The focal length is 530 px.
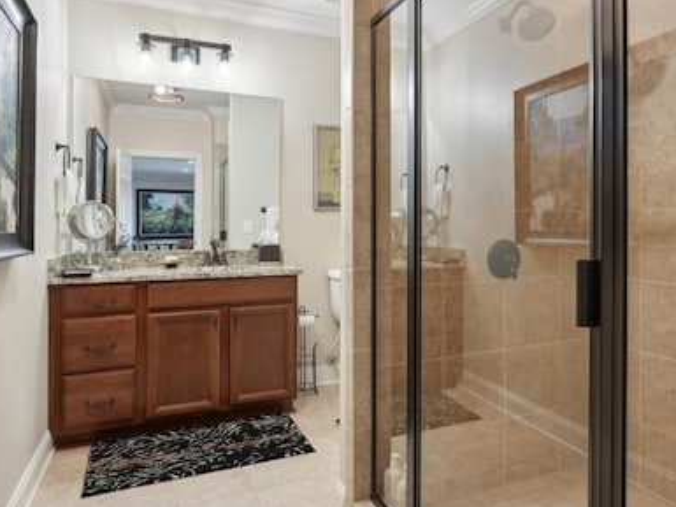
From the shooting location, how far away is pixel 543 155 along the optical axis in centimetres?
145

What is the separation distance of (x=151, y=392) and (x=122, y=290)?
0.57 meters

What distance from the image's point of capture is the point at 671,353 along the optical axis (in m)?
1.87

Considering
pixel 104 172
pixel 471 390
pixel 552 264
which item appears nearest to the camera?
pixel 552 264

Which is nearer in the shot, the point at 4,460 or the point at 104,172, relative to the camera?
the point at 4,460

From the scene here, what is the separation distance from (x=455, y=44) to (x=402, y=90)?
0.81 ft

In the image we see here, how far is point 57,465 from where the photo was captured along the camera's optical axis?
111 inches

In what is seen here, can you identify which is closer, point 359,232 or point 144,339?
point 359,232

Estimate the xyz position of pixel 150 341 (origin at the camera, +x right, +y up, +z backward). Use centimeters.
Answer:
(-98, -46, -310)

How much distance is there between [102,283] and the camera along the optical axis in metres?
3.03

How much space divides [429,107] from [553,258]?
75 cm

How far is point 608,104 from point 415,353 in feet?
3.71

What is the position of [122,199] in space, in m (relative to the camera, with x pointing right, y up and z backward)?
(-1.33, 0.36, -3.64)

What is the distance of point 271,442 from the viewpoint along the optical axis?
2927 millimetres

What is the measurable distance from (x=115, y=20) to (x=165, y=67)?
379 millimetres

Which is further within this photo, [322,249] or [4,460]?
[322,249]

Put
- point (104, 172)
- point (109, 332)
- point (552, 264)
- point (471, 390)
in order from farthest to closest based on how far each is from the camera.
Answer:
point (104, 172)
point (109, 332)
point (471, 390)
point (552, 264)

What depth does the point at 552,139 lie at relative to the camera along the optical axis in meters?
1.40

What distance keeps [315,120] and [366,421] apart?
7.98ft

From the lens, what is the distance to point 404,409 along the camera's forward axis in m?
1.92

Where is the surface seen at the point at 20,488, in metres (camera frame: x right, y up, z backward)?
(-1.20, -0.90, -2.35)

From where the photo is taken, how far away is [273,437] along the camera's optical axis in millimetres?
2994

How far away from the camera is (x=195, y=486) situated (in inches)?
99.0
